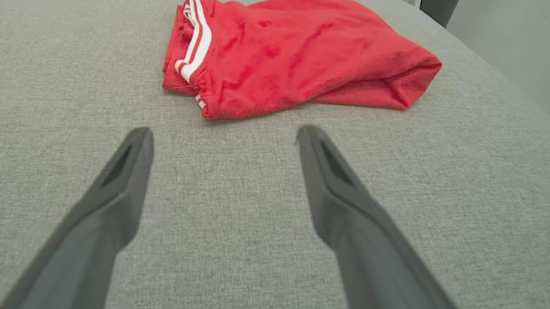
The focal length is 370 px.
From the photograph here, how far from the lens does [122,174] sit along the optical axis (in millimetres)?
83

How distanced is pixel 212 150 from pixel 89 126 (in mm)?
88

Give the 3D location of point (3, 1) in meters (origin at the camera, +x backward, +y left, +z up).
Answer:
(-0.380, 0.328, 0.184)

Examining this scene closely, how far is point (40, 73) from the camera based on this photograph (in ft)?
0.875

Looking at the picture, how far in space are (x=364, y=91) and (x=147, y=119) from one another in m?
0.166

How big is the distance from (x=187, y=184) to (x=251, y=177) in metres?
0.040

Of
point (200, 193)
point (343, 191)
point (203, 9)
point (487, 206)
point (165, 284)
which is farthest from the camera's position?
point (203, 9)

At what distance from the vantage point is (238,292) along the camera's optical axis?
195 mm

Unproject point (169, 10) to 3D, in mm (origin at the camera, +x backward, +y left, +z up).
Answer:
(-391, 118, 164)

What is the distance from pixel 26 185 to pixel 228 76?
0.505ft

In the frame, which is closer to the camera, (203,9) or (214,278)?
(214,278)

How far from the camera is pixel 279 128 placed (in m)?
0.265

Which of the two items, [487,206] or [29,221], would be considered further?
[487,206]

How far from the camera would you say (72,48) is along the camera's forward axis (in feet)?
0.989

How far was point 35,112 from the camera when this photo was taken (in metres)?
0.237

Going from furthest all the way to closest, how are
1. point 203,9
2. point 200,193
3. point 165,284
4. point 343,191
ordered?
point 203,9 → point 200,193 → point 165,284 → point 343,191

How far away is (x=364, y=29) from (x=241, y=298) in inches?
10.00

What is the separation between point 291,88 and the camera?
27.6 cm

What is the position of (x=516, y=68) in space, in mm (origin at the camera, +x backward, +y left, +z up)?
(-1386, -836, 306)

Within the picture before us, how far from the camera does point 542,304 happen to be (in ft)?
0.701

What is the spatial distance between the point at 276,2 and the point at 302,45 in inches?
4.37

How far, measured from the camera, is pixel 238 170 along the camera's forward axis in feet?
0.774
